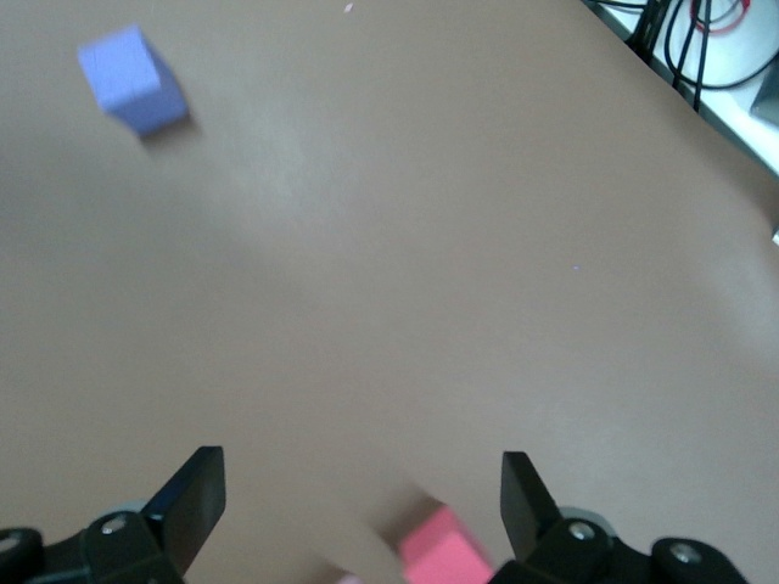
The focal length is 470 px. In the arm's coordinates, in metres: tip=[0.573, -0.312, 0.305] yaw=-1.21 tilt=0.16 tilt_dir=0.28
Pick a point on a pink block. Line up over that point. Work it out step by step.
Pink block: pixel (440, 554)
Going straight down, the gripper lands at: (380, 382)
Offset right in the image ~ 0.050 m
Offset up in the image ~ -0.137 m
Image right, in the arm's axes = (cos(yaw), sin(yaw)) = (cos(-1.21), sin(-1.21)) = (0.353, -0.936)
Image up, in the arm's axes = (-sin(yaw), cos(yaw)) = (0.936, 0.353)
Move = offset right * image right + offset up * image up = 0.050 * (0.353, -0.936) + (-0.137) * (0.936, 0.353) = (-0.111, -0.095) m
Target = tip + move = (0.573, -0.312) + (-0.111, -0.095) = (0.462, -0.407) m
Distance to move = sqrt((-0.111)**2 + (-0.095)**2) = 0.146 m
Already lined up (within 0.02 m)? 0.146 >= 0.02, so no
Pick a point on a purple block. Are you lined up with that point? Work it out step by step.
Purple block: pixel (134, 85)
Going straight down, the gripper lands at: (380, 382)
Offset right in the image ~ -0.218 m
Offset up in the image ~ 0.277 m
Image right, in the arm's axes = (cos(yaw), sin(yaw)) = (cos(-1.21), sin(-1.21)) = (0.353, -0.936)
Image up, in the arm's axes = (-sin(yaw), cos(yaw)) = (0.936, 0.353)
Move = offset right * image right + offset up * image up = -0.218 * (0.353, -0.936) + 0.277 * (0.936, 0.353) = (0.182, 0.302) m
Target = tip + move = (0.573, -0.312) + (0.182, 0.302) = (0.755, -0.010) m
Distance to move = sqrt(0.182**2 + 0.302**2) = 0.353 m
Lined up (within 0.02 m)? 0.353 >= 0.02, so no
